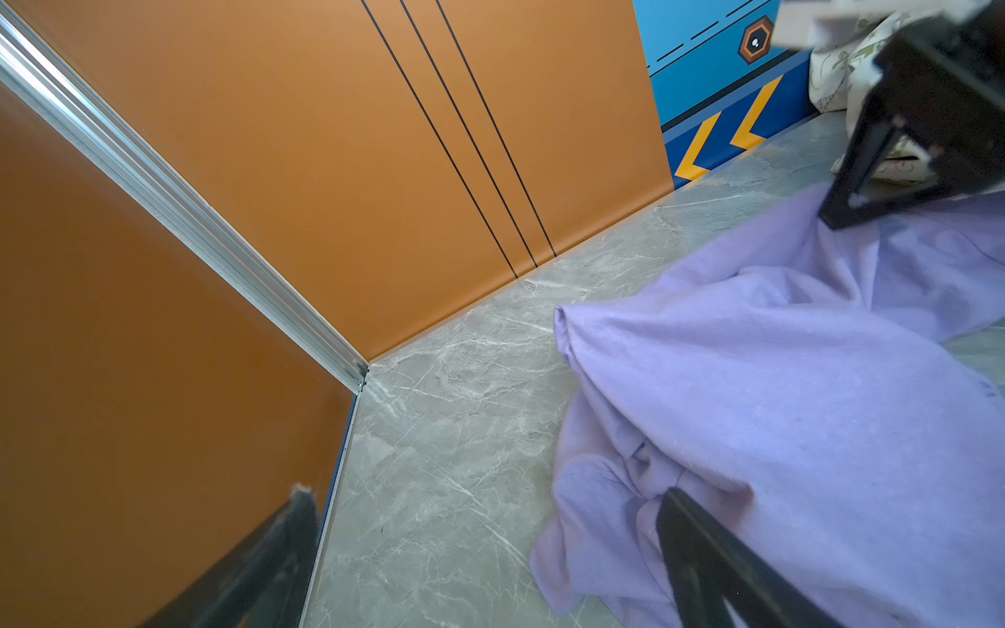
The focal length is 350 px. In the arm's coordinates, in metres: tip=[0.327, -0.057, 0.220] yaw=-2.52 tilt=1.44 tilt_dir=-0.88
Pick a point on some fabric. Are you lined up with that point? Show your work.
Fabric: pixel (788, 407)
Spot straight below the gripper: below the picture
Error right in the picture ≈ 0.119 m
Error up in the picture ≈ 0.078 m
Picture right, in the arm's axes = (cos(yaw), sin(yaw)) = (cos(-2.52), sin(-2.52)) = (-0.813, -0.582)
Picture up, in the arm's axes = (-sin(yaw), cos(yaw)) = (0.582, -0.813)
Move = error right * picture right + error up * picture up = 0.119 * (-0.813, -0.582) + 0.078 * (0.582, -0.813) = (-0.051, -0.133) m
New position = tip + move = (0.327, -0.057) + (-0.051, -0.133) = (0.276, -0.190) m
Length of the move = sqrt((-0.051)^2 + (-0.133)^2) = 0.142 m
Lined up (within 0.02 m)? 0.142 >= 0.02, so no
